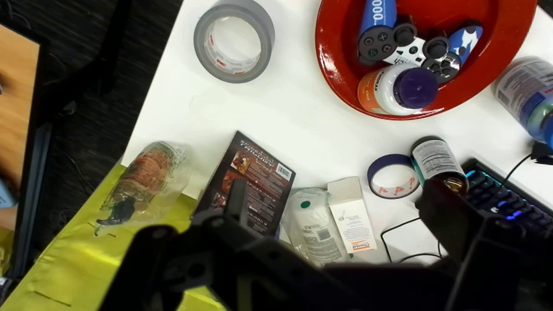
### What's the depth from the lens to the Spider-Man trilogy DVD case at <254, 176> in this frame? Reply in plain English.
The depth is 0.535 metres.

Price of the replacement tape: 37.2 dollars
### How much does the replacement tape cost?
The replacement tape costs 37.2 dollars.

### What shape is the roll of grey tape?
A round ring

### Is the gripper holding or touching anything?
The gripper doesn't appear to be holding anything, though its dark fingers hide part of the table.

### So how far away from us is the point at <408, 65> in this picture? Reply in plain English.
The camera is 0.367 metres from the point at <408, 65>.

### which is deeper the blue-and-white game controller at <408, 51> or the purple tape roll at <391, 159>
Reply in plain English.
The purple tape roll, I'd say.

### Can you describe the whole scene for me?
A white table seen from above holds a red dish with a game controller and a bottle in it, along with tape rolls, more bottles, a dark printed case, a small white box and some clear plastic packaging. A lit keyboard is at the right, and something bright yellow lies along the lower left edge of the table. The dark gripper reaches in from the bottom of the picture.

